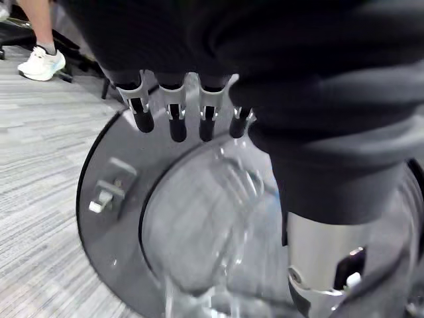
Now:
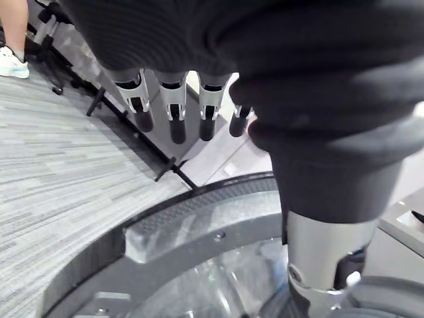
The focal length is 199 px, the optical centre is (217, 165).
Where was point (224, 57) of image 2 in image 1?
on the gripper
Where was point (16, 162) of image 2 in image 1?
[38, 160]
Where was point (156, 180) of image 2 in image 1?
hidden
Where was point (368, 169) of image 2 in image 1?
on the gripper
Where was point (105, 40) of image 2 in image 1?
on the gripper
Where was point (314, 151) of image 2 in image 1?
on the gripper
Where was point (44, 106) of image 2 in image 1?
[57, 96]
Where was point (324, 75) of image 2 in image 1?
on the gripper
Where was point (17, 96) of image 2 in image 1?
[28, 91]
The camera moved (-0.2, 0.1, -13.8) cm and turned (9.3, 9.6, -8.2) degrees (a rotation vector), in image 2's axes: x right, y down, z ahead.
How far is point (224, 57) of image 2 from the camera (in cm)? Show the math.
In image 1: it moves with the camera, so can't triangulate
Depth by eye ≈ 6.1 cm
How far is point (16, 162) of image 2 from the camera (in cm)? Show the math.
In image 1: (38, 160)
Lens distortion: small
Without the rotation = (38, 160) rotated by (-9.3, -9.6, 8.2) degrees = (-32, 161)
Shift in x = -32 − 16 = -48 px
Pixels from centre = -32 − 217 = -249 px
Depth = (focal length × move right − pixels from centre × move ahead) ÷ shift = (199 × (-0.2) − (-249) × (-13.8)) ÷ (-48) = (-39.8 − 3436.2) ÷ (-48) = -3476 ÷ (-48) = 72.4 cm
